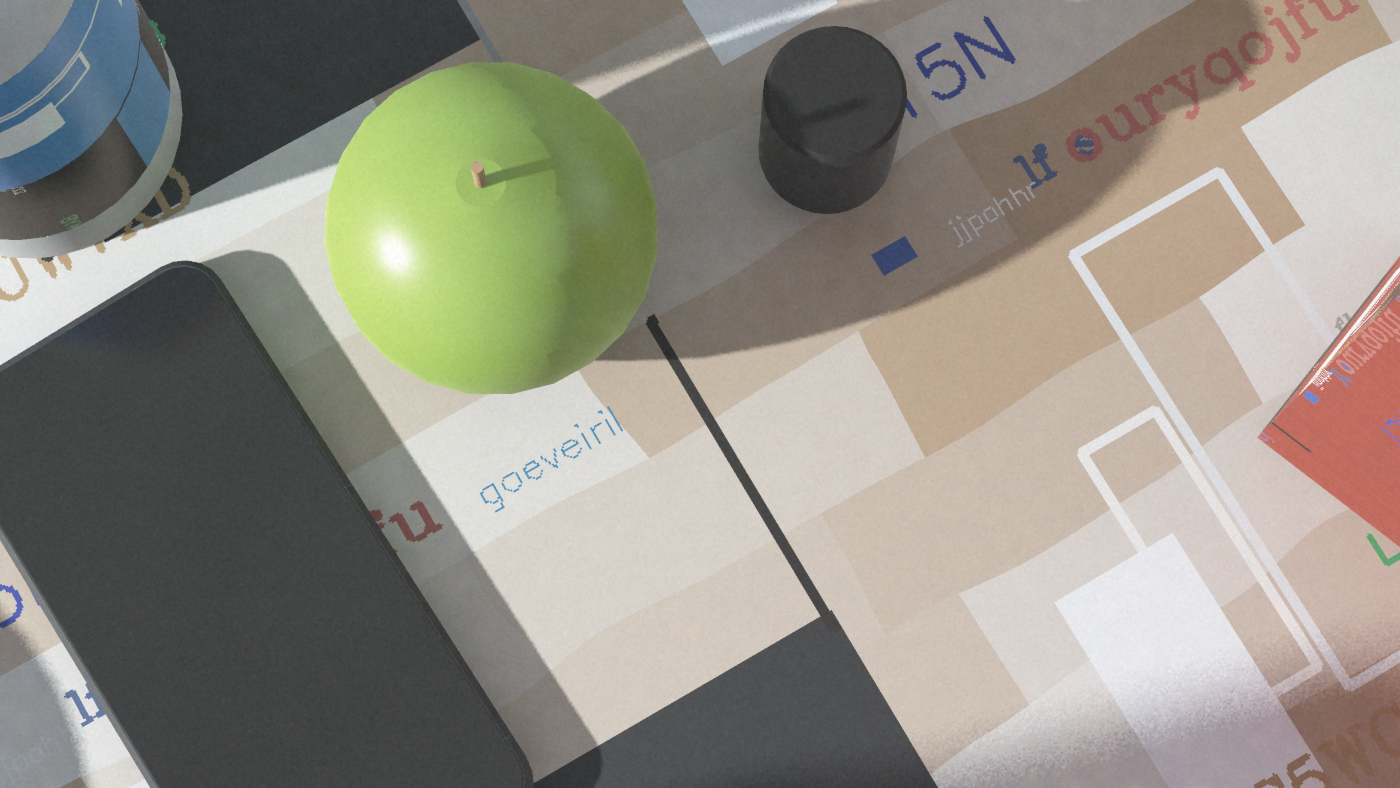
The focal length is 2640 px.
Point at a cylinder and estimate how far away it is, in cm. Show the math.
Position in the image: (830, 119)
Endpoints: (761, 110), (900, 129)
Size in the image = sqrt((900 - 761)^2 + (129 - 110)^2) = 140 px
True size: about 3.0 cm
Depth = focal length * true size / size in the image = 2640 * 3.0 / 140 = 56.6 cm
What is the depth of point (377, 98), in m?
0.61
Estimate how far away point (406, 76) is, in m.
0.61
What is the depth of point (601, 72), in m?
0.61
